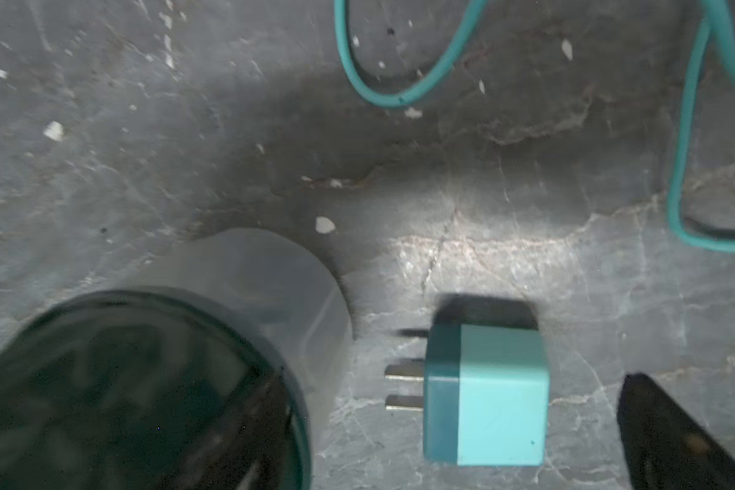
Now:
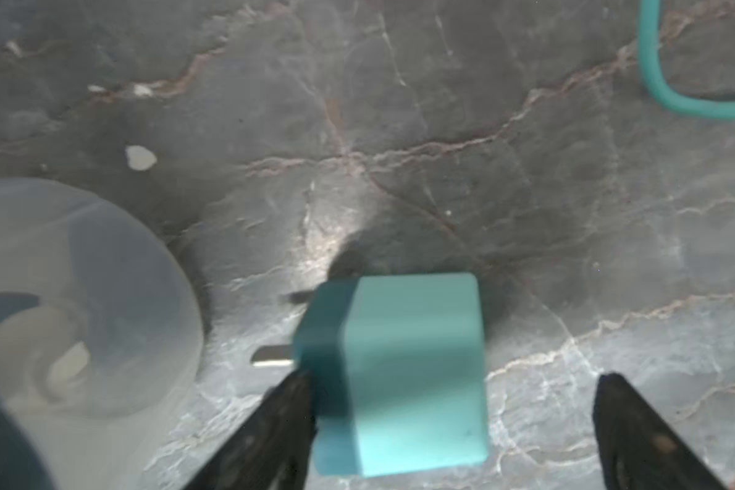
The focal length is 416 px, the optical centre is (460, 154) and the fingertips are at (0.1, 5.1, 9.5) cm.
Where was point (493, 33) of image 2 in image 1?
[571, 175]
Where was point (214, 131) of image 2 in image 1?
[377, 214]
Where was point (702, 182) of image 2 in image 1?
[704, 288]
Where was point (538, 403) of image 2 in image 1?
[572, 433]
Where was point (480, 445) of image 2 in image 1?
[539, 452]
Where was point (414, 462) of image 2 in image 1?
[493, 459]
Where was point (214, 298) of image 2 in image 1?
[353, 325]
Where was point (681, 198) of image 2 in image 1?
[688, 297]
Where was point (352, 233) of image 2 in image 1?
[457, 293]
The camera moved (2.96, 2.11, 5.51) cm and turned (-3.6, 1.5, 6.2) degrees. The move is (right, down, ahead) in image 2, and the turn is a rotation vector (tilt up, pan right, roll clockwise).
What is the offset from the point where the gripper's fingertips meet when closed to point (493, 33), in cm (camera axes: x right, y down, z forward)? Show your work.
Match in image 1: (571, 175)
Lens distortion: small, but non-square pixels can throw off triangulation
Depth by eye ~ 10.3 cm
Right of the camera ~ 0.8 cm
Down from the camera ~ -2.8 cm
Offset = (right, down, depth) - fingertips = (0.8, -2.8, 10.3) - (0.1, 5.1, 9.5) = (0.7, -7.9, 0.8) cm
Between the fingers? no
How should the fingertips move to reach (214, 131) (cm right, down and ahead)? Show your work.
Match in image 1: (377, 214)
Lens distortion: small
Corrected for the turn = (377, 214) rotated by (3.6, -1.5, -6.2) degrees = (372, 197)
Parallax in x = 372 - 214 = 158 px
Pixels from centre = 372 - 460 = -88 px
Depth = (focal length * move right - pixels from centre * move ahead) / parallax = (416 * 2.96 - (-88) * 5.51) / 158 = (1231.36 - (-484.88)) / 158 = 1716.24 / 158 = 10.9 cm
Right of the camera = (x - centre x) * depth / focal length = (214 - 460) * 10.9 / 416 = -6.4 cm
Down from the camera = (y - centre y) * depth / focal length = (131 - 154) * 10.9 / 416 = -0.6 cm
Offset = (right, down, depth) - fingertips = (-6.4, -0.6, 10.9) - (0.1, 5.1, 9.5) = (-6.5, -5.7, 1.4) cm
Between the fingers? no
